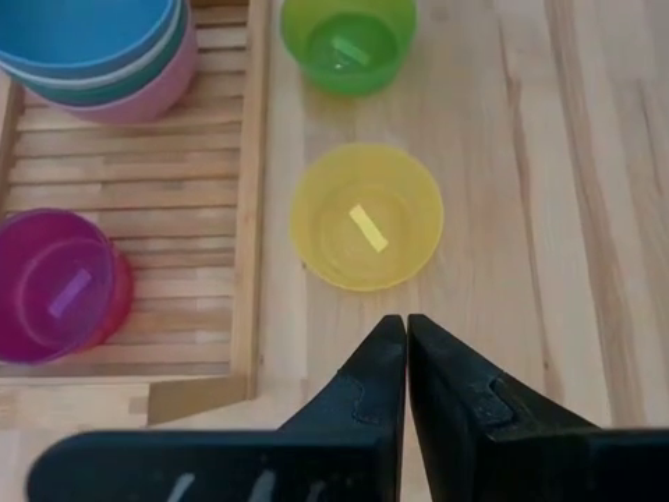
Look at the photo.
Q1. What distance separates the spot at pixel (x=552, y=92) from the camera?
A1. About 40.1 cm.

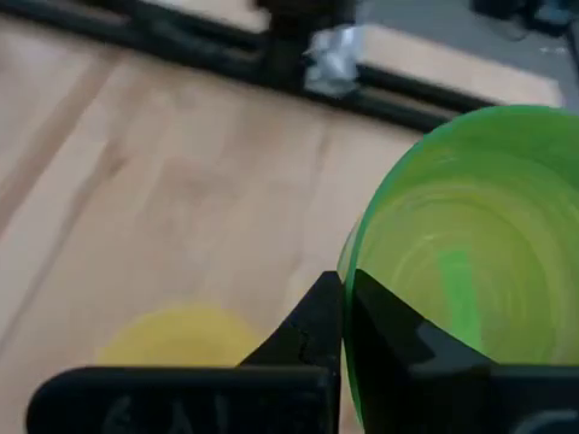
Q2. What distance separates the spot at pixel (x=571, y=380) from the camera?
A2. About 3.3 cm.

